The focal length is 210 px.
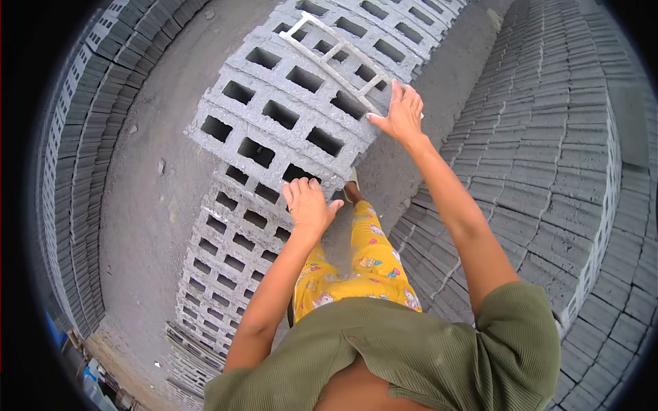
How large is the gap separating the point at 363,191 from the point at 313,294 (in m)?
0.816

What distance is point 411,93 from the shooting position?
14.41 inches

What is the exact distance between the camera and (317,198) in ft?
1.273

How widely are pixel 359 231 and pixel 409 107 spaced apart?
1.352 feet

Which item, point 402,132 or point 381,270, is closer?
point 402,132

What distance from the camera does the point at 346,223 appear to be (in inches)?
47.39

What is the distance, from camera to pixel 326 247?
121.5cm

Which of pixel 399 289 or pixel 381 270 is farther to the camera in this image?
pixel 381 270

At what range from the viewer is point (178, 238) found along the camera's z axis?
41.05 inches

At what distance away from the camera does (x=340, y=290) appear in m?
0.388

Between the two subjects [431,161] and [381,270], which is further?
[381,270]

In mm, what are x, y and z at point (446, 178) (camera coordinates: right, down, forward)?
(158, -53, 326)

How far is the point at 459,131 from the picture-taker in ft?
3.586

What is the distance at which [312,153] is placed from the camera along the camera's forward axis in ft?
1.401

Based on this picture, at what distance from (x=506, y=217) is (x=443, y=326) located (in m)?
0.597

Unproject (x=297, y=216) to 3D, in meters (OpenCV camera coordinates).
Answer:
(-0.099, 0.012, 0.374)

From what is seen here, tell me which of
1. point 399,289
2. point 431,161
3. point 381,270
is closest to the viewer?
point 431,161

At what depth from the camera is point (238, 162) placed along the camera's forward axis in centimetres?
39.5

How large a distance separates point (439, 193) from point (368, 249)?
30.9 centimetres

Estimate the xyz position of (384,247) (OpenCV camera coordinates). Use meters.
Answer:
(0.092, 0.108, 0.591)

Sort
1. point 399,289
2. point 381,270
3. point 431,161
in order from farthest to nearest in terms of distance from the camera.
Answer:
1. point 381,270
2. point 399,289
3. point 431,161

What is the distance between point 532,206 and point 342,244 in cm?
100.0

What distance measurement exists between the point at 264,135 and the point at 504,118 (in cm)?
104.1
